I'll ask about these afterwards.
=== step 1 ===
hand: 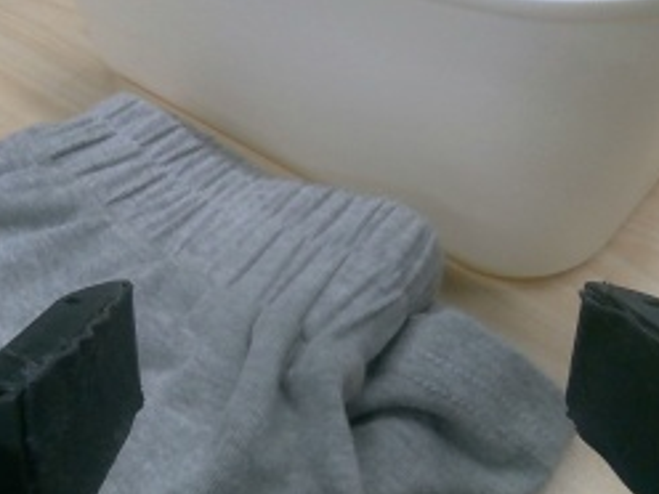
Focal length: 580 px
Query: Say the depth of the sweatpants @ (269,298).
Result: roughly 5.5 inches
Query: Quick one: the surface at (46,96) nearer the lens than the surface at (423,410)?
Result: no
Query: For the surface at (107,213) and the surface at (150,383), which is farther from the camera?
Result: the surface at (107,213)
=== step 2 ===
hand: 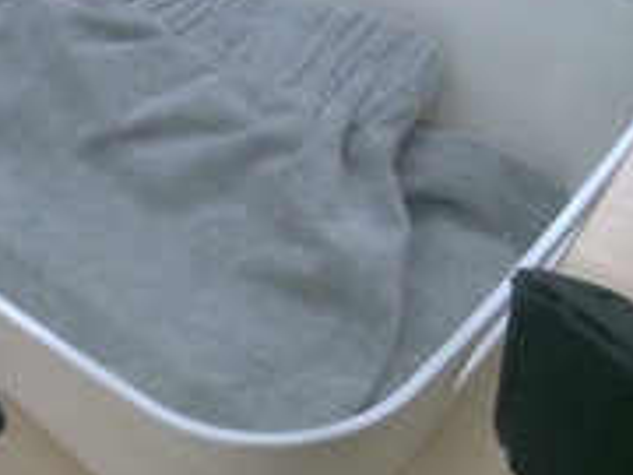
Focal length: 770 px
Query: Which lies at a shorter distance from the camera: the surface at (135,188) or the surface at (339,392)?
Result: the surface at (339,392)
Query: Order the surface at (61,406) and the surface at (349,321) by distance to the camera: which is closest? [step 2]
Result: the surface at (61,406)
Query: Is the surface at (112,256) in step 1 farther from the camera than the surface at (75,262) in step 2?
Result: no
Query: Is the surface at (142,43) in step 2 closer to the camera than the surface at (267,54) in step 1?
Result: no
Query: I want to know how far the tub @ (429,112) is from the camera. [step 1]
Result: roughly 5.9 inches
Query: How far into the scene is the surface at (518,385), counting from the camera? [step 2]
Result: roughly 3.9 inches
